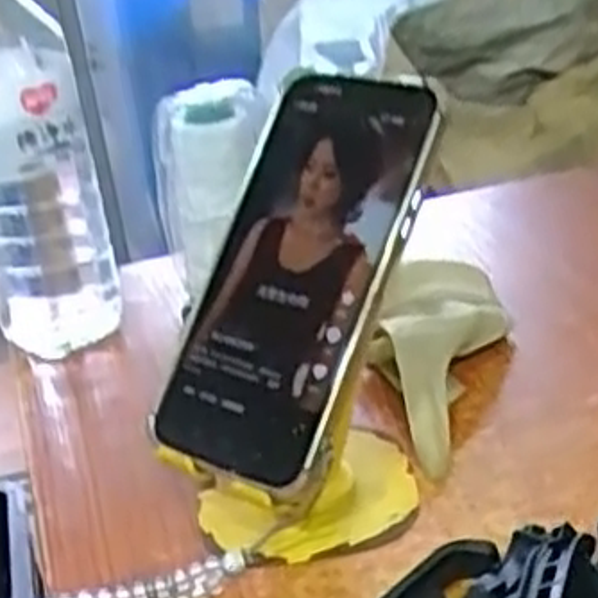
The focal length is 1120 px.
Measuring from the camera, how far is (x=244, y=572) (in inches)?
16.95

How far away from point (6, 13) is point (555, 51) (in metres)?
0.655

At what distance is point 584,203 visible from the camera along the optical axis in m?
0.735

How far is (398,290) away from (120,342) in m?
0.155

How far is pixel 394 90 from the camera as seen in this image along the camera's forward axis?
0.459m

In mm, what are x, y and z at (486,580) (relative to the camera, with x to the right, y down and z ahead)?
(66, 100, 392)

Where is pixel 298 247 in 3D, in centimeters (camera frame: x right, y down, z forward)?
(0.0, -2.0, 44.6)

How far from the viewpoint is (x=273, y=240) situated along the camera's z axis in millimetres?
453

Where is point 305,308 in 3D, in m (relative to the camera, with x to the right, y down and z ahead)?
(0.003, 0.004, 0.434)

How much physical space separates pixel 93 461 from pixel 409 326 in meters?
0.180

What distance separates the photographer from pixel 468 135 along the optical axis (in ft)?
3.165

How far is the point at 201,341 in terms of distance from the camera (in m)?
0.453

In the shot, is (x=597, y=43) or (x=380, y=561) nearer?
(x=380, y=561)

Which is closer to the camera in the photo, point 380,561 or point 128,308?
point 380,561

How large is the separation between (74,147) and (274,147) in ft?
0.529

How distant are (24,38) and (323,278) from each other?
236mm

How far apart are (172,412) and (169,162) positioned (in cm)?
23.2

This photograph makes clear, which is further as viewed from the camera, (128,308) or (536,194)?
(536,194)

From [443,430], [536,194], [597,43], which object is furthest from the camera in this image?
[597,43]

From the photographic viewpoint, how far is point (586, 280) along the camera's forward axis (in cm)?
64.4

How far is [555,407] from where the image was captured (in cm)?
51.6

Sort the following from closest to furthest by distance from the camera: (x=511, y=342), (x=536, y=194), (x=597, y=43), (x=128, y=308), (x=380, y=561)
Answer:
(x=380, y=561)
(x=511, y=342)
(x=128, y=308)
(x=536, y=194)
(x=597, y=43)

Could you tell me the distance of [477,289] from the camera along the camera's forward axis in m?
0.582
